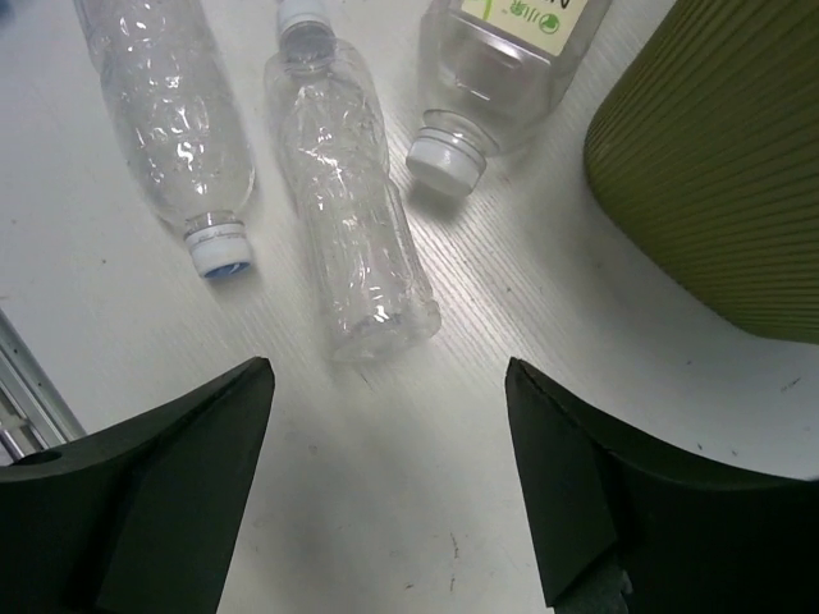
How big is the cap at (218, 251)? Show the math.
Real size ≈ 2.8 cm
Opposite edges: (193, 259), (247, 243)
Apparent size = sqrt((247 - 193)^2 + (259 - 243)^2) = 56 px
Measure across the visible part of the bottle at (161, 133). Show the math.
Real size ≈ 6.7 cm
Opposite edges: (120, 147), (235, 110)
Apparent size = sqrt((235 - 120)^2 + (147 - 110)^2) = 121 px
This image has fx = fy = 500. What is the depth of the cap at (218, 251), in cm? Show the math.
Distance from the camera = focal length * real size / apparent size = 500 * 2.8 / 56 = 25.0 cm
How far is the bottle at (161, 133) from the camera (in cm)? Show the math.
Distance from the camera = focal length * real size / apparent size = 500 * 6.7 / 121 = 27.7 cm
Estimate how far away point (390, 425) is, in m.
0.301
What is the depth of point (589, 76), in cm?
30.9
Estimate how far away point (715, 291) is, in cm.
28.2
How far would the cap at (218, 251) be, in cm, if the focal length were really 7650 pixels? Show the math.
Distance from the camera = focal length * real size / apparent size = 7650 * 2.8 / 56 = 382.5 cm
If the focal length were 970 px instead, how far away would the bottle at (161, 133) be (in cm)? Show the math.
Distance from the camera = focal length * real size / apparent size = 970 * 6.7 / 121 = 53.7 cm
